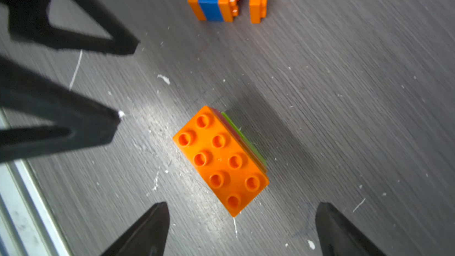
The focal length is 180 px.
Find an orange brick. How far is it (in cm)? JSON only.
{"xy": [227, 164], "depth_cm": 10.6}
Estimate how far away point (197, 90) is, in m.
0.196
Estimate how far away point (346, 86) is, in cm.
17.8
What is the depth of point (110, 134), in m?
0.086
